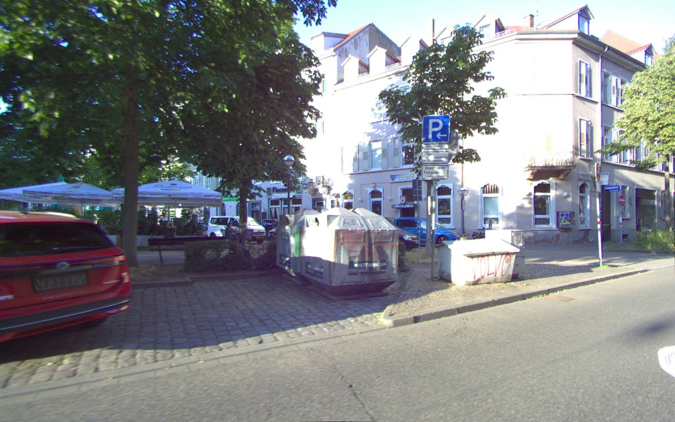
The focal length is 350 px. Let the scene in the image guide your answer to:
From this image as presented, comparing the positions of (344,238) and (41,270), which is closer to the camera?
(41,270)

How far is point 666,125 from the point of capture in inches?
687

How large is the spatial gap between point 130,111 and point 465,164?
858 inches

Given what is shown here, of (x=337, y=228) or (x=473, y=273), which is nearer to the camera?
(x=337, y=228)

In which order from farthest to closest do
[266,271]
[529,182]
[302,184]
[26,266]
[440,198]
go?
[302,184], [440,198], [529,182], [266,271], [26,266]

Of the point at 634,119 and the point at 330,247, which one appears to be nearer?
the point at 330,247

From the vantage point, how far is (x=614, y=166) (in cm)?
2584

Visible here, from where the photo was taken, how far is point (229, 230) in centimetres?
1809

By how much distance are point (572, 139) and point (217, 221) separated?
25104 mm

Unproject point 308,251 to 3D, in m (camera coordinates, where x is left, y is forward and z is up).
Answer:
(0.64, 7.00, -0.74)

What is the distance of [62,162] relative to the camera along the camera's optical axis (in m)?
9.59

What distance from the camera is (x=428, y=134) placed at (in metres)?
7.82

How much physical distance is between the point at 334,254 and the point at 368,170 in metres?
23.9

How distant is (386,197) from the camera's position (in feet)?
93.3

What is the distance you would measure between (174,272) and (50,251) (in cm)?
444

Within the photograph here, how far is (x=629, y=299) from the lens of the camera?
6.38 meters

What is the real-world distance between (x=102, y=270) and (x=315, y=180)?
28087 mm

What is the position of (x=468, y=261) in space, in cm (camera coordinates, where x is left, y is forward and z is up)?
(-273, 739, -97)

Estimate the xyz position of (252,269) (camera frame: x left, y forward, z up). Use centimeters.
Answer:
(219, 864, -134)

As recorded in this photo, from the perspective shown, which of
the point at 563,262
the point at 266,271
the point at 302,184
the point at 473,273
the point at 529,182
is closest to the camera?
the point at 473,273

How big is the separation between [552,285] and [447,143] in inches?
151

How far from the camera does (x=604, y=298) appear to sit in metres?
6.57

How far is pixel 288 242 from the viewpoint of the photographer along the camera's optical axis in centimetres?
765
